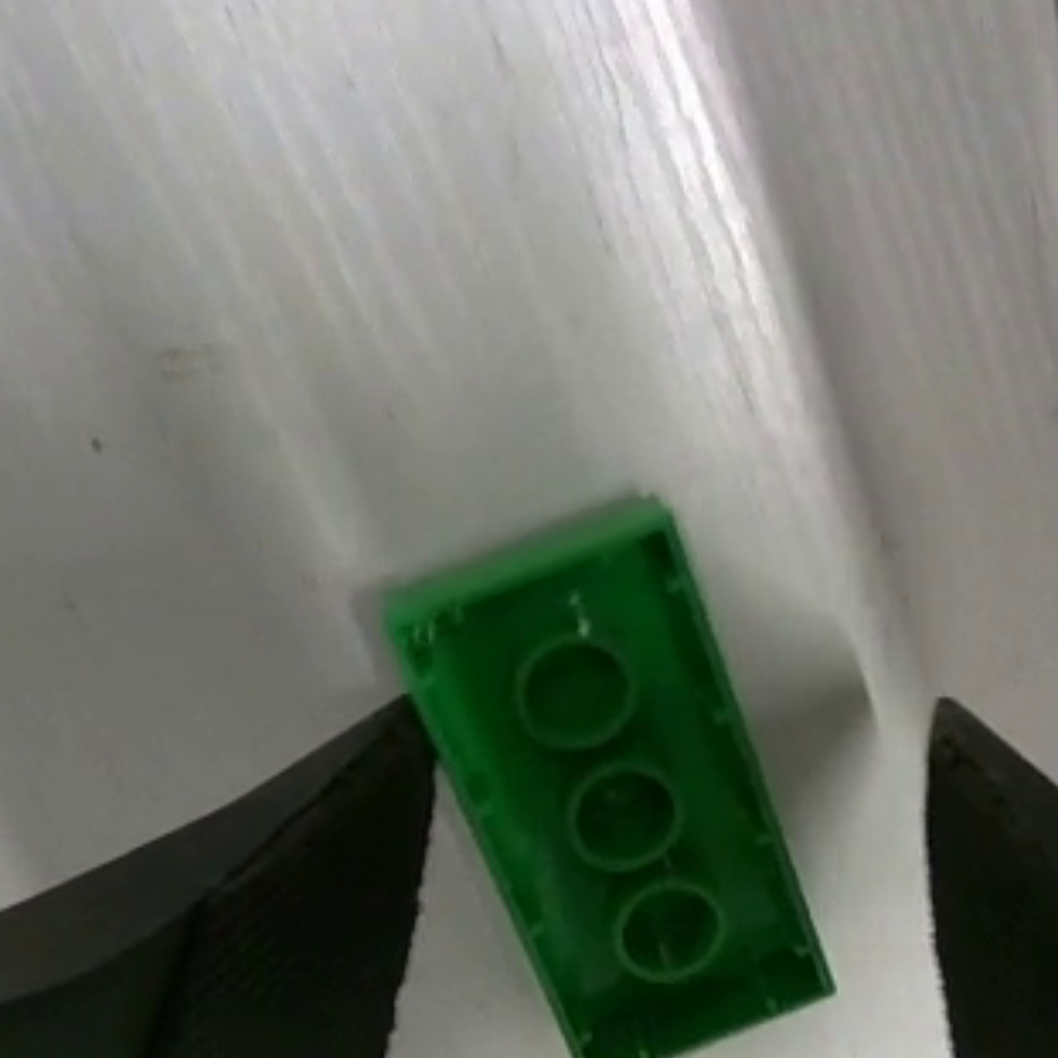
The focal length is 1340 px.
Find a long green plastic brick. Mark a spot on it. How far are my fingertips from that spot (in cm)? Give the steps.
Where the fingertips would meet: at (672, 730), depth: about 14.9 cm
Long green plastic brick: at (566, 678), depth: about 14.4 cm
Forward = object depth - fingertip depth = 14.4 - 14.9 = -0.5 cm
Right of the fingertips: about -1.1 cm
Down from the fingertips: about -0.6 cm
Distance = sqrt(forward^2 + right^2 + down^2) = sqrt((-0.5)^2 + (-1.1)^2 + (-0.6)^2) = 1.3 cm
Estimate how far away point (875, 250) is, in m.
0.144
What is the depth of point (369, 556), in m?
0.142
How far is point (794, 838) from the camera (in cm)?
16.5
